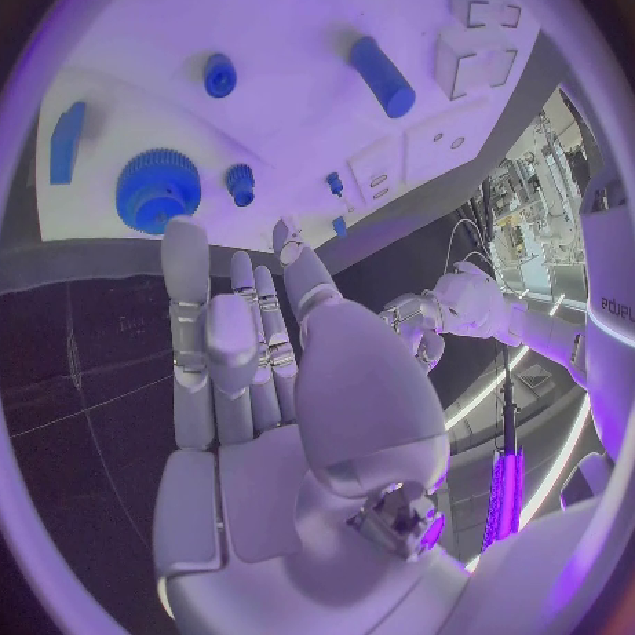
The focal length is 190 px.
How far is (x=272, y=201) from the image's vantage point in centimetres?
17.9

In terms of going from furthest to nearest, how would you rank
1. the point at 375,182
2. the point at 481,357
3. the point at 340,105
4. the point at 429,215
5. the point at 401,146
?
1. the point at 481,357
2. the point at 429,215
3. the point at 375,182
4. the point at 401,146
5. the point at 340,105

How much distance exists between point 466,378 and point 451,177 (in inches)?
56.53

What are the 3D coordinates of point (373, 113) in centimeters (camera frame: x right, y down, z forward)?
(4.7, -13.4, 11.3)

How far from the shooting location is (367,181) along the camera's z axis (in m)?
0.198

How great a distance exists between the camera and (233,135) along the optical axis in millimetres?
89

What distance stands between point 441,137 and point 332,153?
0.134 m

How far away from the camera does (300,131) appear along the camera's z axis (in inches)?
4.30

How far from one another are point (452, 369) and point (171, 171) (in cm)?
159.5

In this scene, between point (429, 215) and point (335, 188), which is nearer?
point (335, 188)

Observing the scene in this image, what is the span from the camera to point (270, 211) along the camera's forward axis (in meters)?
0.194

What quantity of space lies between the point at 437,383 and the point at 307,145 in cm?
143.9

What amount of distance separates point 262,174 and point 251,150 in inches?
1.13

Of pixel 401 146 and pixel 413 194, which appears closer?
pixel 401 146

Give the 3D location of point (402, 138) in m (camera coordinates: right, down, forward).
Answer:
(0.091, -0.151, 0.149)

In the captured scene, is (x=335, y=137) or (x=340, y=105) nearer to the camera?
(x=340, y=105)

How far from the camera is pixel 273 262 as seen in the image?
35.0 centimetres

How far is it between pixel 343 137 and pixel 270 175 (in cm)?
7.0

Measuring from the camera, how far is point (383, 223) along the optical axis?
1.344ft

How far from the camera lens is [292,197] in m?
0.188

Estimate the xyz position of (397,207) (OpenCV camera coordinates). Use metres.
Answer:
(0.168, -0.184, 0.342)

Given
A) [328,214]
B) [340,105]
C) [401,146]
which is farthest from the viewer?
[328,214]

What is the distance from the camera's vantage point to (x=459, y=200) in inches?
17.22
